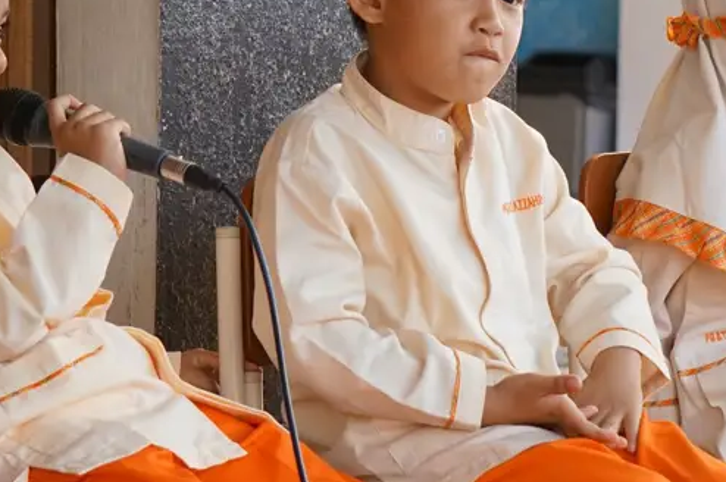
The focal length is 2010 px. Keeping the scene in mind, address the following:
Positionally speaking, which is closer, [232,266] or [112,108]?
[232,266]

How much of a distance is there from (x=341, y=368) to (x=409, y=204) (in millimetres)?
198

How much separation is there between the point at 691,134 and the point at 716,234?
0.13m

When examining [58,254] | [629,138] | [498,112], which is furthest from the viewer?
[629,138]

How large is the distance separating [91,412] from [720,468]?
0.62 m

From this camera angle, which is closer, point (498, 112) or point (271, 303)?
point (271, 303)

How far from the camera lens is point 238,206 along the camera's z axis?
1.75 m

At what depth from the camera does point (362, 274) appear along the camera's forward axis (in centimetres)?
201

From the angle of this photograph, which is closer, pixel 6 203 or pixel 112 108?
pixel 6 203

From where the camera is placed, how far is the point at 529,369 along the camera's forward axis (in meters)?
2.09

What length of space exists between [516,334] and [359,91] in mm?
300

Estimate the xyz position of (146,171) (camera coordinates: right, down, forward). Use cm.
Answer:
(-19, -6, 180)

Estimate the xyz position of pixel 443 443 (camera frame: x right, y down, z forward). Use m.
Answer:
(0.08, 0.20, 1.95)

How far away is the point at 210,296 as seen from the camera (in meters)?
2.47

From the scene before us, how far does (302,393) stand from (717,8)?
71 centimetres

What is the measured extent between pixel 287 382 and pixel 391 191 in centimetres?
32

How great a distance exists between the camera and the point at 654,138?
7.70 ft

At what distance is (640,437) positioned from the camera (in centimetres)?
203

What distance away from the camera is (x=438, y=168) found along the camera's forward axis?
2.08 metres

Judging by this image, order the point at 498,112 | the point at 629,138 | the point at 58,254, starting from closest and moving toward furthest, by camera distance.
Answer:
1. the point at 58,254
2. the point at 498,112
3. the point at 629,138

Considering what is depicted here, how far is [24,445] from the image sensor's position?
181cm

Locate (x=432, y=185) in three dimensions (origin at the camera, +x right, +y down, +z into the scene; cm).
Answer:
(7, -6, 207)

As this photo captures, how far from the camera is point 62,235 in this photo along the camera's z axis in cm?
180
